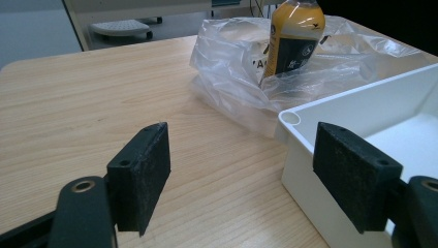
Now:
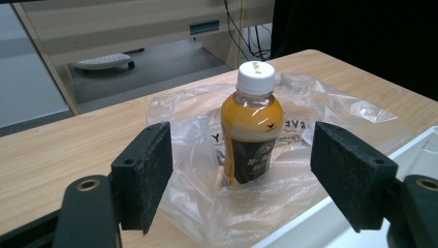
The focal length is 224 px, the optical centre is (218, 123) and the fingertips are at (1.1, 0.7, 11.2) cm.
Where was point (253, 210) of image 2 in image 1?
[296, 86]
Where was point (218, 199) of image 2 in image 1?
[266, 83]
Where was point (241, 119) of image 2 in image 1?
[291, 17]
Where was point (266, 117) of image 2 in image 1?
[312, 16]
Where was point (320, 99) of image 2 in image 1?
[347, 42]
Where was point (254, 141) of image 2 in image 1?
[300, 38]
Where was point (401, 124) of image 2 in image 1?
[422, 59]
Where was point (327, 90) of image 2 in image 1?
[356, 31]
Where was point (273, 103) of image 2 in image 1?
[319, 7]
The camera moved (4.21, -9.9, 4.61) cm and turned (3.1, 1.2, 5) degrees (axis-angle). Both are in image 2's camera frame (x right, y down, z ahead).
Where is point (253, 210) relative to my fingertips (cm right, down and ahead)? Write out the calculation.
Match in image 1: (296, 86)
Lens distortion: small
Corrected for the turn = (296, 86) rotated by (-3.1, -1.2, -5) degrees = (287, 92)
Parallax in y = 92 - 210 = -118 px
Pixels from centre = 92 - 123 = -31 px
Depth = (focal length × move down - pixels from centre × move ahead) / parallax = (224 × (-9.9) - (-31) × 4.61) / (-118) = (-2217.6 - (-142.91)) / (-118) = -2074.69 / (-118) = 17.6 cm
Right of the camera = (x - centre x) × depth / focal length = (253 - 218) × 17.6 / 224 = 2.8 cm
Down from the camera = (y - centre y) × depth / focal length = (210 - 123) × 17.6 / 224 = 6.8 cm
Offset = (right, down, depth) - fingertips = (2.8, 6.8, 17.6) - (1.1, 0.7, 11.2) = (1.7, 6.1, 6.4) cm
Between the fingers? no
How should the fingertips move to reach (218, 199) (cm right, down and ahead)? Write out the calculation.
Match in image 1: (266, 83)
Lens distortion: small
Corrected for the turn = (266, 83) rotated by (-3.1, -1.2, -5) degrees = (258, 92)
Parallax in y = 92 - 199 = -107 px
Pixels from centre = 92 - 123 = -31 px
Depth = (focal length × move down - pixels from centre × move ahead) / parallax = (224 × (-9.9) - (-31) × 4.61) / (-107) = (-2217.6 - (-142.91)) / (-107) = -2074.69 / (-107) = 19.4 cm
Right of the camera = (x - centre x) × depth / focal length = (218 - 218) × 19.4 / 224 = 0.0 cm
Down from the camera = (y - centre y) × depth / focal length = (199 - 123) × 19.4 / 224 = 6.6 cm
Offset = (right, down, depth) - fingertips = (0.0, 6.6, 19.4) - (1.1, 0.7, 11.2) = (-1.1, 5.9, 8.2) cm
Between the fingers? no
